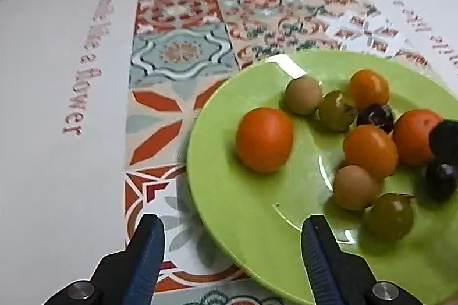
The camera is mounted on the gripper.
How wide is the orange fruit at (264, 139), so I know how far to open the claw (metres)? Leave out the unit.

0.034

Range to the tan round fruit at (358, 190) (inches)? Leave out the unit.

7.5

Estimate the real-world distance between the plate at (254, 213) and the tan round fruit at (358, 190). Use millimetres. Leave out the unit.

60

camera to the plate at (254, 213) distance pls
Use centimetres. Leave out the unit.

20.0

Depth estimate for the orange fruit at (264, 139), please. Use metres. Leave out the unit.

0.210

